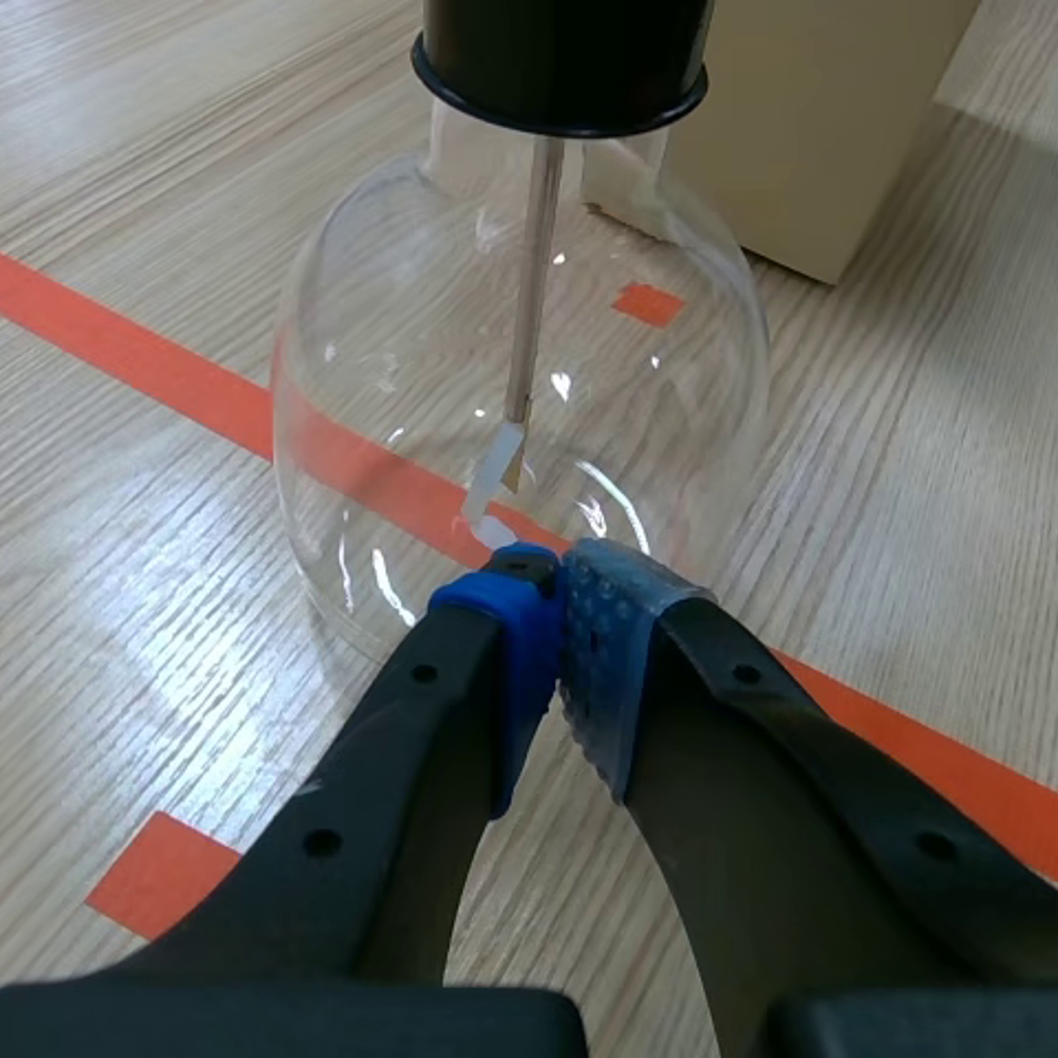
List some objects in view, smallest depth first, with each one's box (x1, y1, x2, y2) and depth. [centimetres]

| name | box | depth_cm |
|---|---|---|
| black cylindrical cap | [412, 0, 712, 139] | 10.3 |
| cardboard box | [641, 0, 979, 282] | 25.2 |

